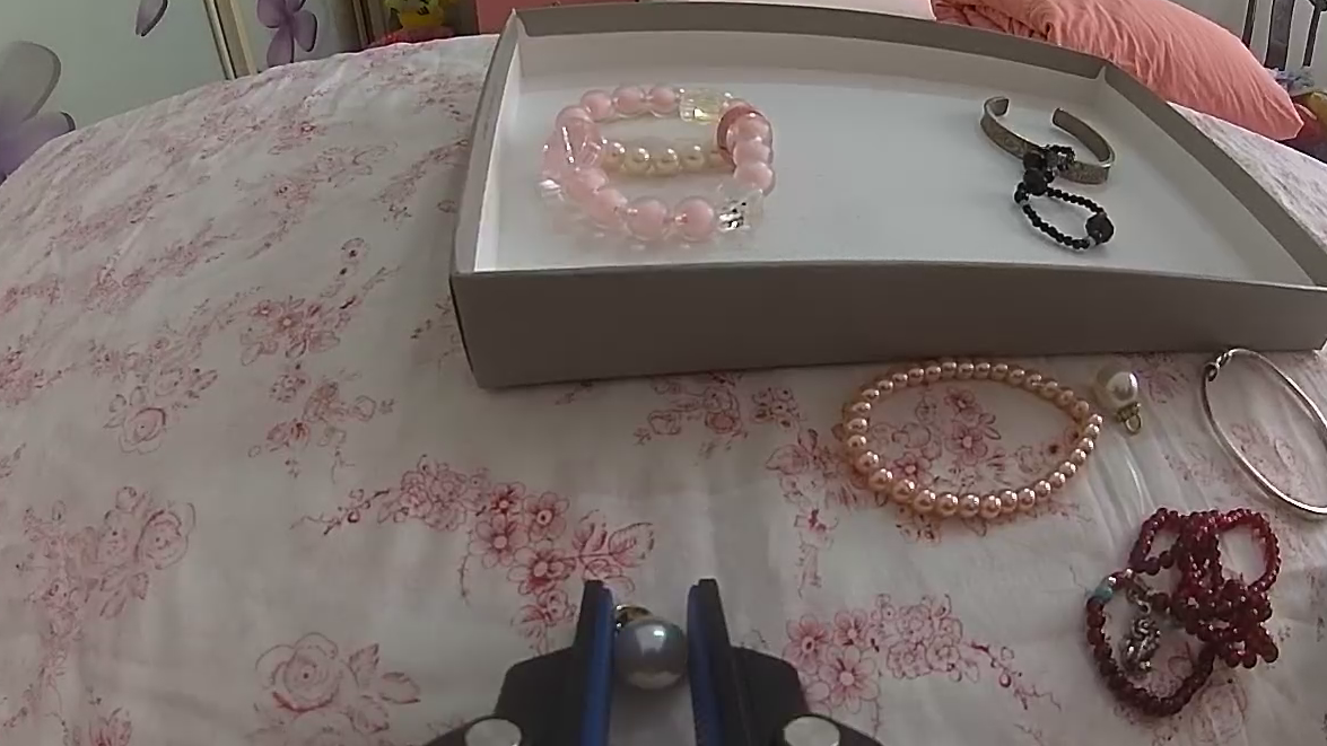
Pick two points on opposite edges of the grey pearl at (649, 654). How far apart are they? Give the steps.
Actual span: about 1.4 cm
Edges: (649, 612), (649, 690)
Span in the image = 690 - 612 = 78 px
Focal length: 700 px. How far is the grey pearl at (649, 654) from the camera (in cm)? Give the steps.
Distance = focal length * actual span / span in the image = 700 * 1.4 / 78 = 12.6 cm
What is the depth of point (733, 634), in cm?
12.8
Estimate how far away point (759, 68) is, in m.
0.289
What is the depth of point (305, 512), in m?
0.143
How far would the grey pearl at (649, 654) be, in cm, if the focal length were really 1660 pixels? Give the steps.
Distance = focal length * actual span / span in the image = 1660 * 1.4 / 78 = 29.8 cm
